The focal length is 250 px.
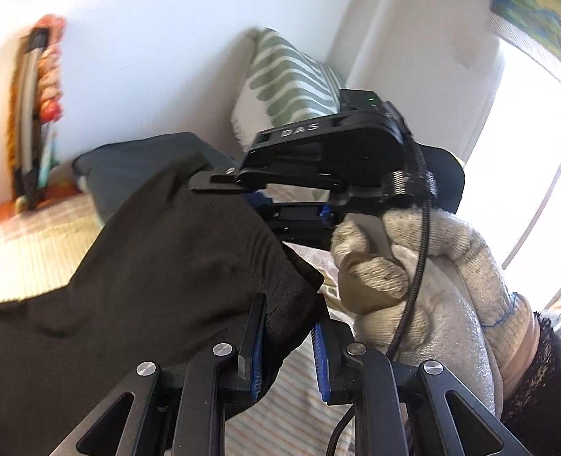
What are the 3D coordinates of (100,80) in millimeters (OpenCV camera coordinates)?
(-343, -281, 324)

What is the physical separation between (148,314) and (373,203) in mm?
152

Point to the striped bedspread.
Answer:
[290,427]

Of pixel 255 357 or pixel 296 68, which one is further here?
pixel 296 68

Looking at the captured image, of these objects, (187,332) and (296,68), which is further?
(296,68)

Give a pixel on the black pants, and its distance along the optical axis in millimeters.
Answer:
[138, 292], 142 millimeters

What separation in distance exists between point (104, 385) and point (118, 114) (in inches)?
19.88

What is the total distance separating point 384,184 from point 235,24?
2.152 feet

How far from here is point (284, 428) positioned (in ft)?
0.577

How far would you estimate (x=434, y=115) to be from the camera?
1.180m

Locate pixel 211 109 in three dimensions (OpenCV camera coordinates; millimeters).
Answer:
(-195, -332, 636)

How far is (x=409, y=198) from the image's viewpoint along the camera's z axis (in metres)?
0.120

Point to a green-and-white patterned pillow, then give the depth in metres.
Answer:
[290,86], 0.592 metres

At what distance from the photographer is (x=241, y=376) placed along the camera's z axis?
6.4 cm

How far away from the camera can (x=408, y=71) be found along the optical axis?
43.15 inches

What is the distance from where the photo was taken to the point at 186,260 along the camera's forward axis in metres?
0.151

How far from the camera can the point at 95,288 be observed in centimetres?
14.4

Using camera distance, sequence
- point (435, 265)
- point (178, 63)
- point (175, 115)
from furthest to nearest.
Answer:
1. point (175, 115)
2. point (178, 63)
3. point (435, 265)

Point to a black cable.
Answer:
(421, 267)

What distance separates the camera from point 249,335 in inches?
3.16

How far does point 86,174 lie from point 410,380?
0.455 metres
